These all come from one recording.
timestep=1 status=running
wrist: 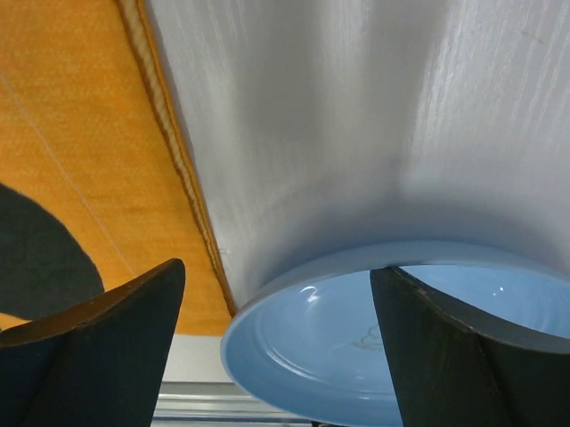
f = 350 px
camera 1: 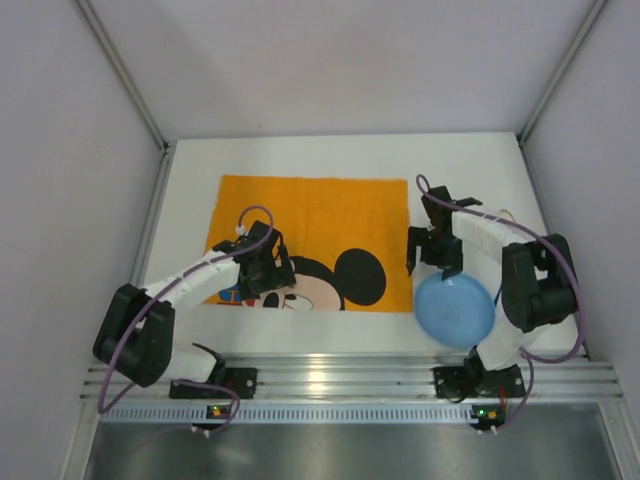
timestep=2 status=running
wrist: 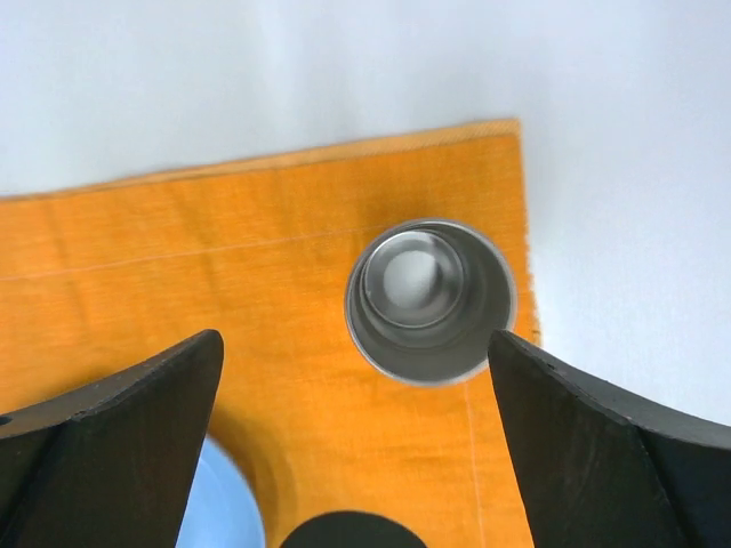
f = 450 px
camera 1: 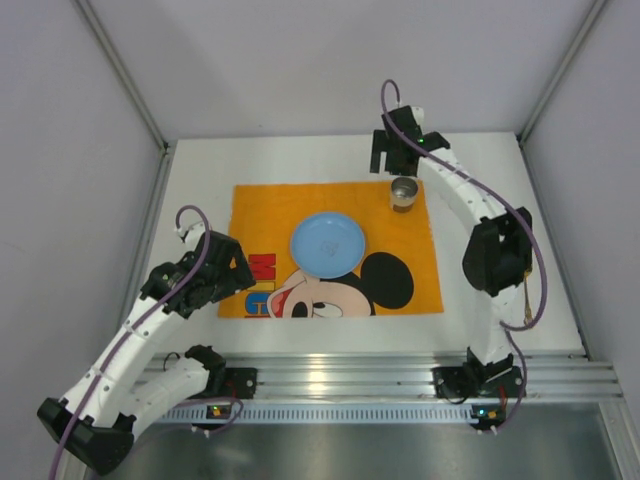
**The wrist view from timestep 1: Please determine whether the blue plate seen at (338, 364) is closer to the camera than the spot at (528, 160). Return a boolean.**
false

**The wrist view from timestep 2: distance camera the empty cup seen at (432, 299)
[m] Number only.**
0.283

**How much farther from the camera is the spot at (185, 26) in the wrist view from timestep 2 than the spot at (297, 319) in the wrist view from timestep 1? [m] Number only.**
0.057

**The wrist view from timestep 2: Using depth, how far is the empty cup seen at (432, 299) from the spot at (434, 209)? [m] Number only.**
0.056

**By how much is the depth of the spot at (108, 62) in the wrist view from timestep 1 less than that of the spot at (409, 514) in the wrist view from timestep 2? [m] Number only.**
0.198

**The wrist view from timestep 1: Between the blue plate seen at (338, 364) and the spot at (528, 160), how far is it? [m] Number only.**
0.191

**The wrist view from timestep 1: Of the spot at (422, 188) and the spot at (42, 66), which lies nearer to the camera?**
spot at (42, 66)

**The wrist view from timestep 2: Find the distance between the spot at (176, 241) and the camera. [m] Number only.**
0.281

